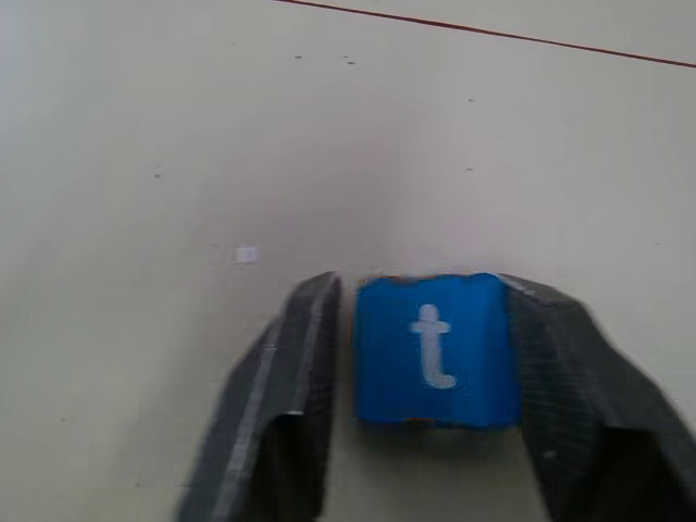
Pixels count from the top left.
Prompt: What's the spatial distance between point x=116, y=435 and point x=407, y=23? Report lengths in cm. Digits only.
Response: 14.4

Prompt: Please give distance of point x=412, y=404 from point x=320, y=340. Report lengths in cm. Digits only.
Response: 2.3

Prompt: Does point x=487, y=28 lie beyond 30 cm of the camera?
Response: Nope

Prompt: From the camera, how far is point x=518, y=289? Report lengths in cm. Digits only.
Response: 9.0

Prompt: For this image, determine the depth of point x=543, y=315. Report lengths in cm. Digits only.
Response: 7.8

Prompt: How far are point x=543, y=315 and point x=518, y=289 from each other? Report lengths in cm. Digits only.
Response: 1.3

